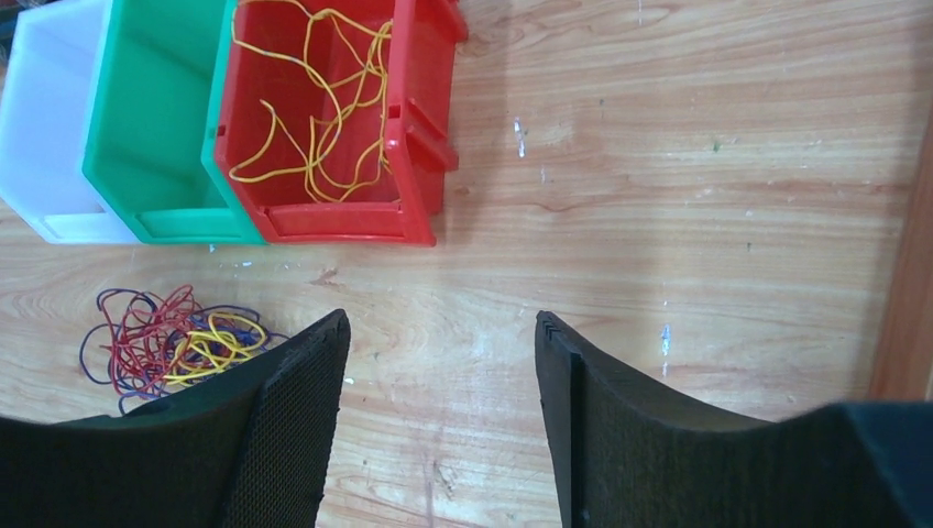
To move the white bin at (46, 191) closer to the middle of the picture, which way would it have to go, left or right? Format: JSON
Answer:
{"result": "right"}
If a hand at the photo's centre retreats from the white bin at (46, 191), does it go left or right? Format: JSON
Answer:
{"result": "right"}
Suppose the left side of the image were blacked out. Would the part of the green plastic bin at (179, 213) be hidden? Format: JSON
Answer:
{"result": "yes"}
